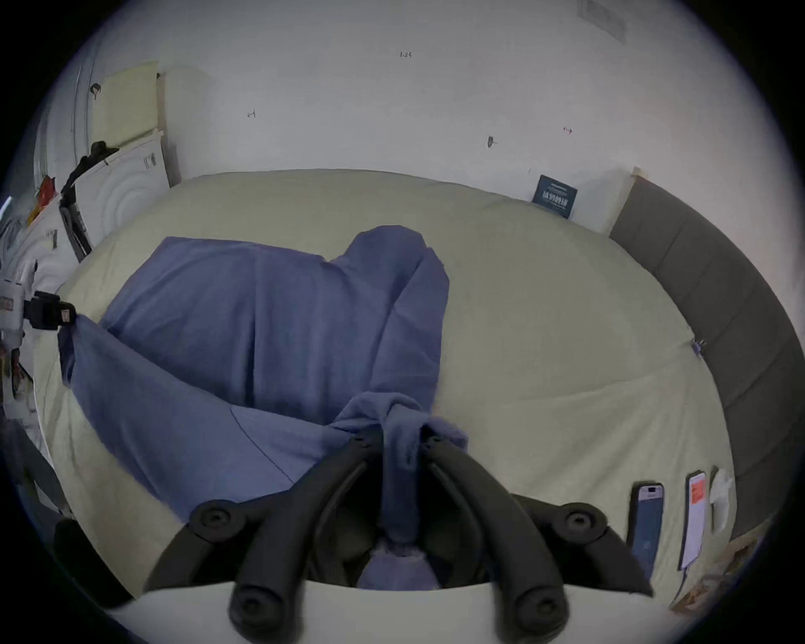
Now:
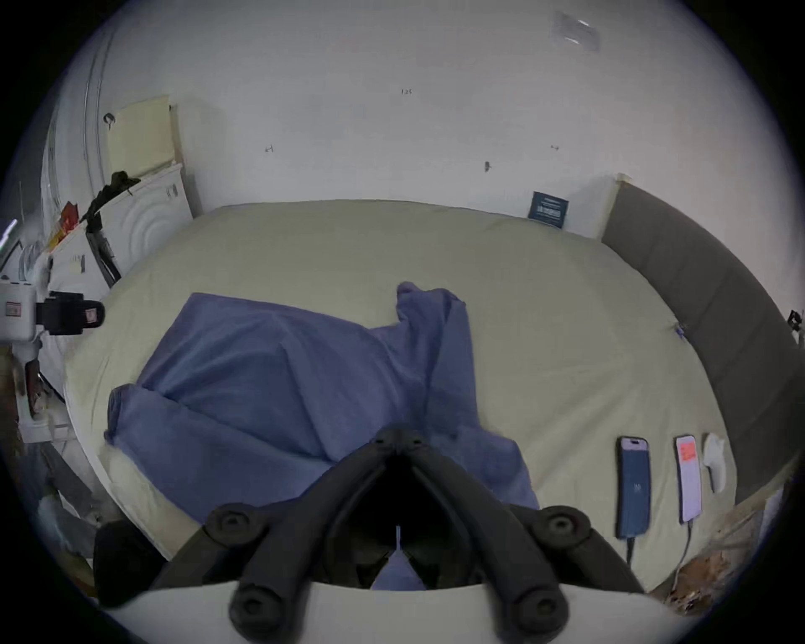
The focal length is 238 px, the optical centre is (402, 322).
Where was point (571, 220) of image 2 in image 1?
[578, 211]
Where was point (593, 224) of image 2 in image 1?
[602, 218]
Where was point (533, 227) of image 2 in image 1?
[537, 213]
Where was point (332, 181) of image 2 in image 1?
[317, 149]
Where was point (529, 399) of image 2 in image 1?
[529, 435]
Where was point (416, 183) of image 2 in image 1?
[409, 155]
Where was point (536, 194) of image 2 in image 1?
[542, 178]
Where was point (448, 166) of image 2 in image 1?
[447, 138]
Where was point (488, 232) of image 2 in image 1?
[486, 210]
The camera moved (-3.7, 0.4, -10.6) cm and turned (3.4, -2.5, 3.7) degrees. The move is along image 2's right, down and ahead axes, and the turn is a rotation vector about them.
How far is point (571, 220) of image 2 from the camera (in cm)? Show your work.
Same point in image 1: (578, 211)
Lens distortion: too large to triangulate
Depth ≈ 84.1 cm
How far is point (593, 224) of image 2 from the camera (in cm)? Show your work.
Same point in image 1: (602, 218)
Lens distortion: too large to triangulate
Depth ≈ 81.8 cm
